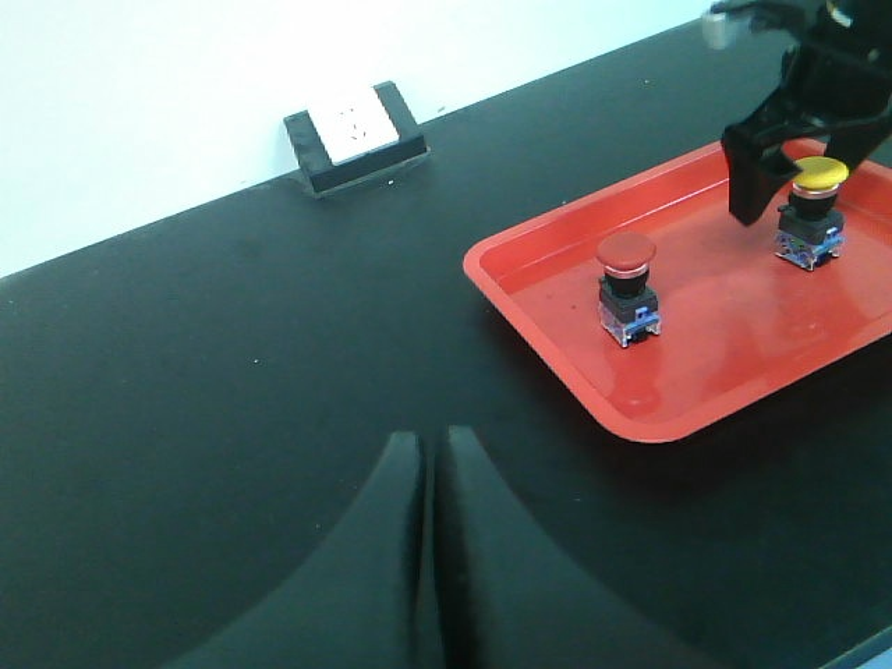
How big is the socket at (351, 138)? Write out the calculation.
Physical size ~ 14.5 cm
Opposite edges: (297, 157), (412, 117)
Size in the image = sqrt((412 - 297)**2 + (157 - 117)**2) = 122 px
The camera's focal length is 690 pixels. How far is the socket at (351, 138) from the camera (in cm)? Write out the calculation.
Distance = focal length * physical size / size in the image = 690 * 14.5 / 122 = 82.0 cm
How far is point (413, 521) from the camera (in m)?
0.086
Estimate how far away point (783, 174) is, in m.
0.460
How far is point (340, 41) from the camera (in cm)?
82.0
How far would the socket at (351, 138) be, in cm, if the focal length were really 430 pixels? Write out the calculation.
Distance = focal length * physical size / size in the image = 430 * 14.5 / 122 = 51.1 cm
